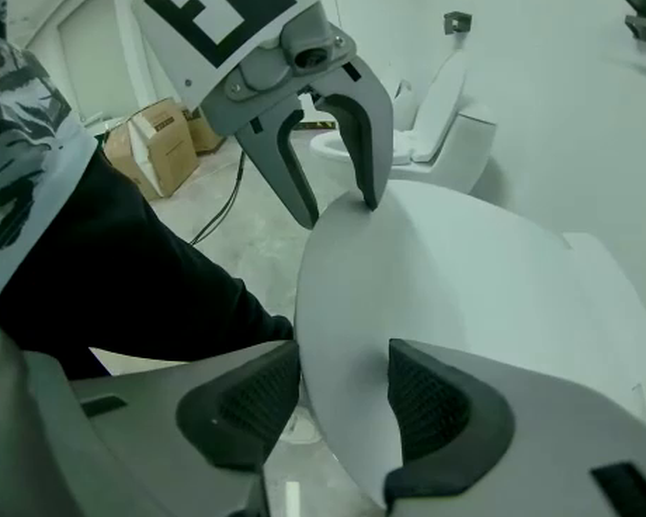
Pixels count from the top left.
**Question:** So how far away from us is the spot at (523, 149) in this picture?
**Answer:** 54.3 cm

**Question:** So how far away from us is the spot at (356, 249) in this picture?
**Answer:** 14.8 cm

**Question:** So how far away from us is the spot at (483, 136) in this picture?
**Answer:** 53.4 cm

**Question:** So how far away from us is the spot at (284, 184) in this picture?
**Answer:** 14.7 cm

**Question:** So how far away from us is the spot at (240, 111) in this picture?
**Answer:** 11.2 cm

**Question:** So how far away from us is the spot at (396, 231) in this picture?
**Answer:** 14.5 cm

